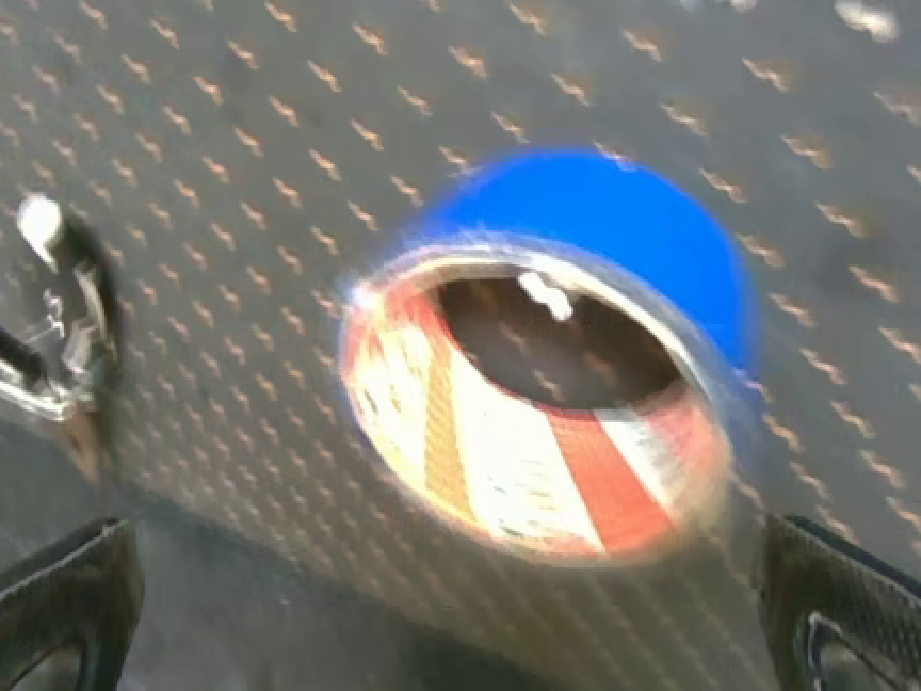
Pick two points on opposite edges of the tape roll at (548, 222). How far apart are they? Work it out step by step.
True span: about 9.8 cm
Edges: (545, 154), (545, 559)
Span in pixels = 559 - 154 = 405 px
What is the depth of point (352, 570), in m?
0.325
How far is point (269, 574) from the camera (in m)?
0.340
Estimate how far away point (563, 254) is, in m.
0.130
